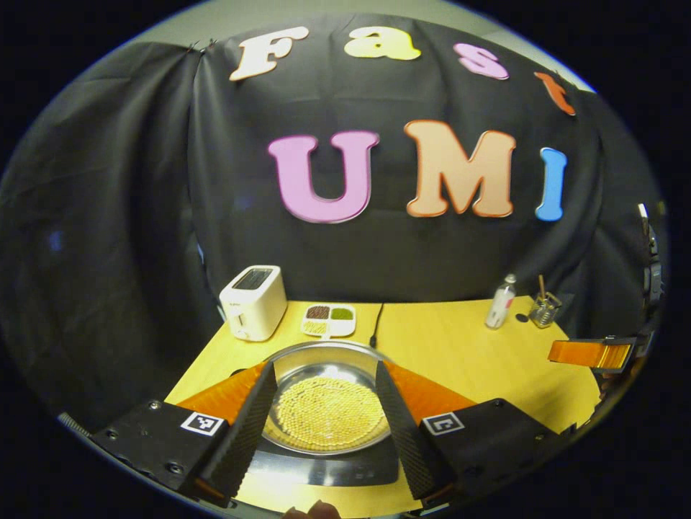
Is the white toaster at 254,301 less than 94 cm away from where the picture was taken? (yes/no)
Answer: Yes
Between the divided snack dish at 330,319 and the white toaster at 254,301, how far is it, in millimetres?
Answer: About 241 mm apart.
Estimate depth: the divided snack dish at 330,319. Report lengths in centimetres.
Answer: Maybe 66.2 cm.
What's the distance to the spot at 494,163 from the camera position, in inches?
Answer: About 18.9 in.
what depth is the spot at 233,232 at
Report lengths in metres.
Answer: I'd say 0.701 m.
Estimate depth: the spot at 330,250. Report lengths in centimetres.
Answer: Close to 68.7 cm.
